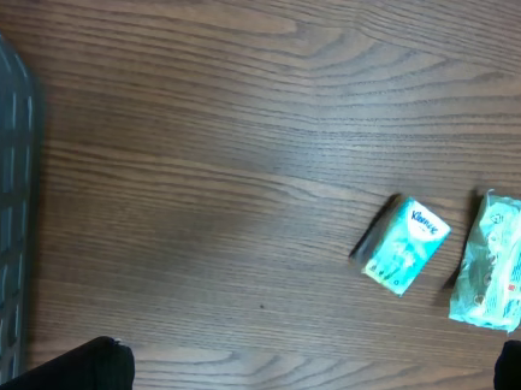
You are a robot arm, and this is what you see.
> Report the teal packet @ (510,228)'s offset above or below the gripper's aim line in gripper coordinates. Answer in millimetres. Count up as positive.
-87
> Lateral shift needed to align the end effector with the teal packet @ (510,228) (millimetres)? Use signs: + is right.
176
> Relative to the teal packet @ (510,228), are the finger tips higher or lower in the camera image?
lower
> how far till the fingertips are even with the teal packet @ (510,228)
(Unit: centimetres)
23.3
